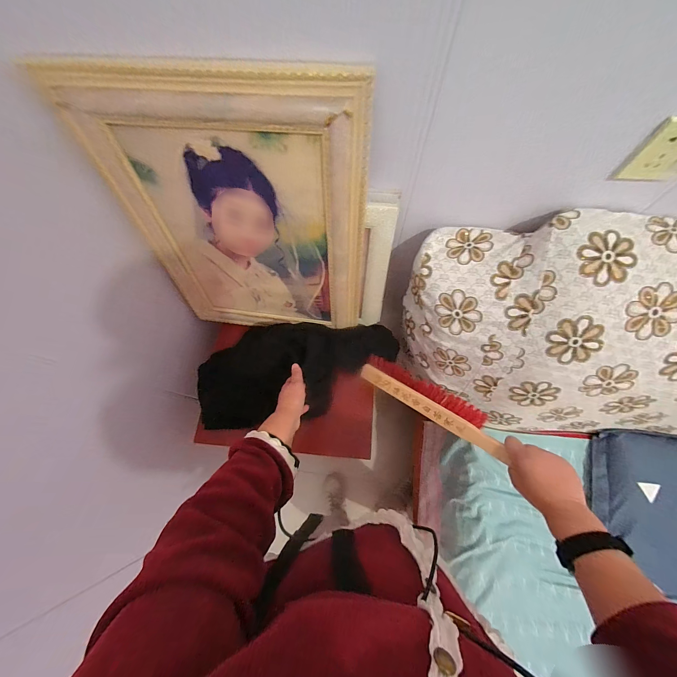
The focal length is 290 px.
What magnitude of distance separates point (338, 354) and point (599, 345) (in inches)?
20.51

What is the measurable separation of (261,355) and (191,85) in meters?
0.517

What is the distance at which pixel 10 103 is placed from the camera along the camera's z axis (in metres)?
0.347

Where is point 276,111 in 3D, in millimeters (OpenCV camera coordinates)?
(-83, -303, 382)

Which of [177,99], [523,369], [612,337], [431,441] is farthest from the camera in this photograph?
[431,441]

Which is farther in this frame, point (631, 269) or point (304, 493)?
point (304, 493)

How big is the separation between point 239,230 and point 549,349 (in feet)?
2.017

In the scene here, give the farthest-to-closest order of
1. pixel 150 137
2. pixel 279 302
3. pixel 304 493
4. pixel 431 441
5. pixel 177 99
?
1. pixel 304 493
2. pixel 431 441
3. pixel 279 302
4. pixel 150 137
5. pixel 177 99

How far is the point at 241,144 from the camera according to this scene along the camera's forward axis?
0.425 meters

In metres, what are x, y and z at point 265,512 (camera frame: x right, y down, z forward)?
(-0.091, 0.217, 0.356)

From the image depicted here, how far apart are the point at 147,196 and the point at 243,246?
18.2 cm

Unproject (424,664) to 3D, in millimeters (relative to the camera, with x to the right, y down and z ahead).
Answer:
(62, 232, 204)

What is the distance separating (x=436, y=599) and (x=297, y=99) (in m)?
0.628

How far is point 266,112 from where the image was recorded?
0.385 m

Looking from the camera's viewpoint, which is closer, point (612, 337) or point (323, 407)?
point (612, 337)

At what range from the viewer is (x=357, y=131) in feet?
1.276

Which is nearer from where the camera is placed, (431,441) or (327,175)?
(327,175)

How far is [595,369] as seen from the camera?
51.8 centimetres

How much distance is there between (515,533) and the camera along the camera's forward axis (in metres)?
0.775

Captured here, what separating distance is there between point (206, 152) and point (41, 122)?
0.208 m

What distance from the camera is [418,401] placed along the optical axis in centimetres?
58.6

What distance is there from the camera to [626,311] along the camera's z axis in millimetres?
472

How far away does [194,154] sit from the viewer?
447 mm
